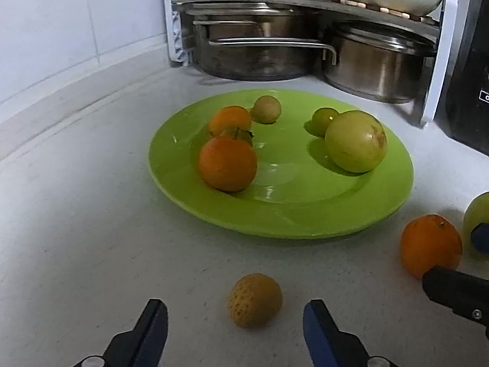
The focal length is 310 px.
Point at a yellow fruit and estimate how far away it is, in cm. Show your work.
Position in the image: (256, 295)
Opposite edges: (233, 321), (273, 280)
Size in the image = sqrt((273 - 233)^2 + (321 - 280)^2) = 57 px
Real size ≈ 2.8 cm
Distance = focal length * real size / size in the image = 310 * 2.8 / 57 = 15.2 cm
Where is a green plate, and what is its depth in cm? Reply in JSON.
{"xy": [297, 196], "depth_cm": 21.3}
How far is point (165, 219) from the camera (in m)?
0.209
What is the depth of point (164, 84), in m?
0.403
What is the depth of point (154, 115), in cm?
32.8
